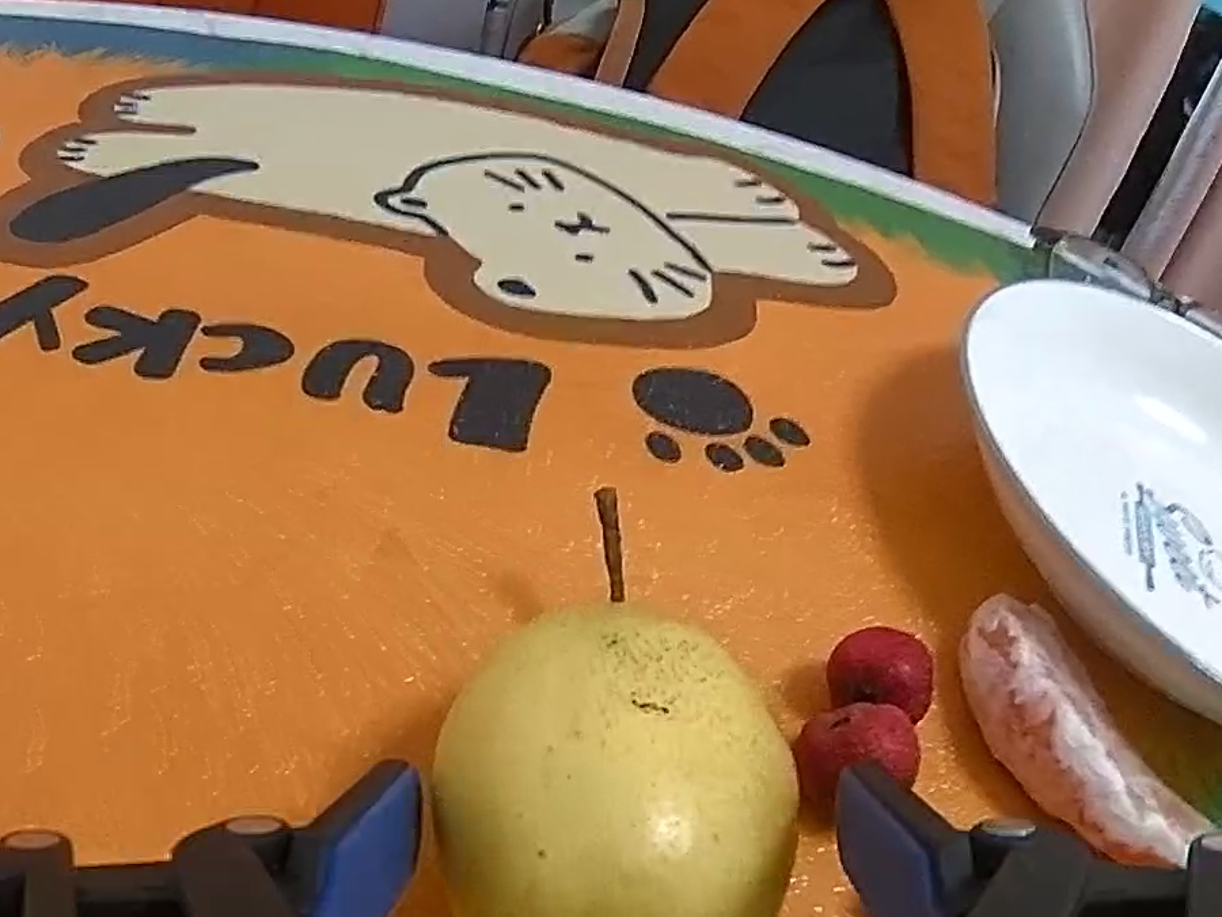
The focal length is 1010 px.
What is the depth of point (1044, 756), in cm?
21.4
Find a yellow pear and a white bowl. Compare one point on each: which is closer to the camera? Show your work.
Yellow pear: at (615, 795), depth ≈ 13.5 cm
White bowl: at (1203, 525), depth ≈ 31.9 cm
Depths: 13.5 < 31.9
Closer to the camera: yellow pear
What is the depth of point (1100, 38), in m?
1.31
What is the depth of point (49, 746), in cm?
17.5
